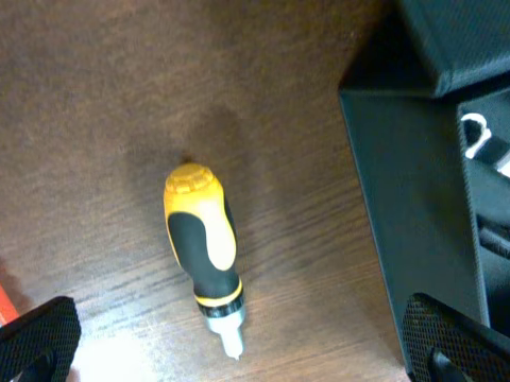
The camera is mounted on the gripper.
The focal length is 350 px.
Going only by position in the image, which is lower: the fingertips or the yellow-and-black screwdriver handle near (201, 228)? In the image, the fingertips appear lower than the yellow-and-black screwdriver handle near (201, 228).
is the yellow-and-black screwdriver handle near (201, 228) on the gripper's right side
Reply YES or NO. NO
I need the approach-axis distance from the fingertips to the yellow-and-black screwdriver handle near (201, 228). 53 millimetres ahead.
